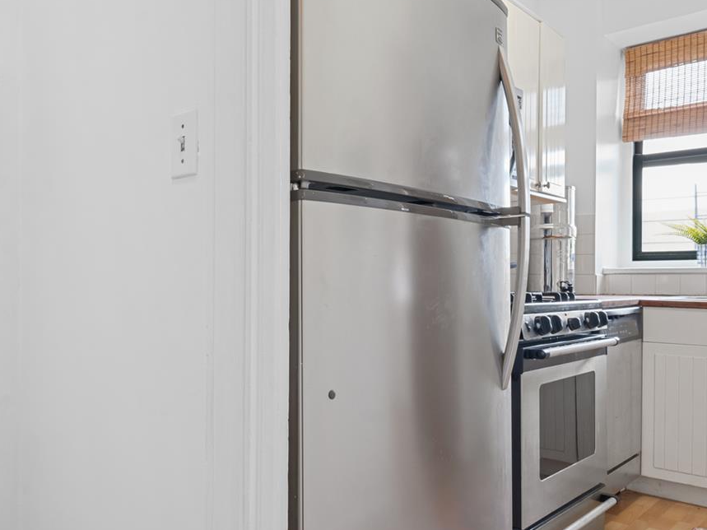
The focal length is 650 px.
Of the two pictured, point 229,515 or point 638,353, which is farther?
point 638,353

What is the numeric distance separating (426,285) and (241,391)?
1.68ft

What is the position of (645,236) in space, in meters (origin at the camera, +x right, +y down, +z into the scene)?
(1.61, -0.15, 4.26)

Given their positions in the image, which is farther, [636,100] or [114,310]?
[636,100]

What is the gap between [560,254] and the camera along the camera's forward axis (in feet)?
12.2

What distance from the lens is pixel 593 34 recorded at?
3986 millimetres

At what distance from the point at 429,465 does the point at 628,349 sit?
2048 mm

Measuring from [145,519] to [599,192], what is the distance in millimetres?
3436

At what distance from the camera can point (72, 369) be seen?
4.08 feet

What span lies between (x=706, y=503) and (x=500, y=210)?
2.32 meters

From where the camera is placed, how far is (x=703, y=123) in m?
4.03

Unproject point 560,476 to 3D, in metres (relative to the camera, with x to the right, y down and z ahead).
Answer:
(0.64, 0.70, 2.30)

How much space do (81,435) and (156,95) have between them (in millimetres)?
690

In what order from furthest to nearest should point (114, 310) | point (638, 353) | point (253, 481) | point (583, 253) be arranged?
1. point (583, 253)
2. point (638, 353)
3. point (114, 310)
4. point (253, 481)

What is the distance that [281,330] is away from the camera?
1001mm

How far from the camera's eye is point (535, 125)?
3.38 meters

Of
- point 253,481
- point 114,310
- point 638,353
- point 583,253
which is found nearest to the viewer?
point 253,481

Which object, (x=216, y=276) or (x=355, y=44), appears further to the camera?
(x=355, y=44)

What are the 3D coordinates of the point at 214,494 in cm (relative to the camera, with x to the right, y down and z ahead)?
(-23, 36, 99)

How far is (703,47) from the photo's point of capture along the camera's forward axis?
4039 mm

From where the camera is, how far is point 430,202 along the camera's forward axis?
1.39 metres

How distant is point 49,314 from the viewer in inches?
51.2

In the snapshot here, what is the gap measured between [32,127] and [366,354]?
0.90 metres
